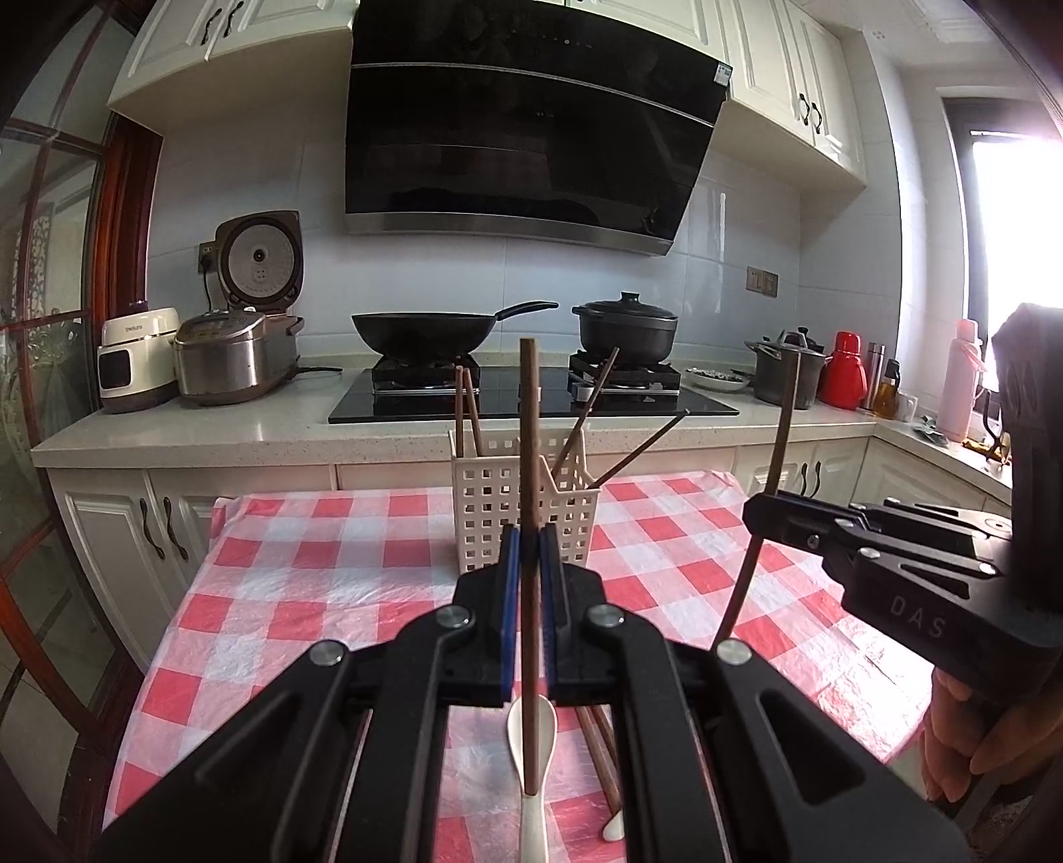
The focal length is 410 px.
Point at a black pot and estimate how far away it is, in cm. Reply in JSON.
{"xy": [629, 324], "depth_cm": 83.1}
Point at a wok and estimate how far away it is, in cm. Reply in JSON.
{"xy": [407, 336], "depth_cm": 72.4}
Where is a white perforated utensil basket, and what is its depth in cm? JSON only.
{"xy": [485, 483], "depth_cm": 37.9}
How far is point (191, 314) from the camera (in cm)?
87.5
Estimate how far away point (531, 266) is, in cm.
110.4
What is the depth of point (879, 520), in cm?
12.4
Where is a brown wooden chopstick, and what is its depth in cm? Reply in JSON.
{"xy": [599, 382], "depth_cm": 45.0}
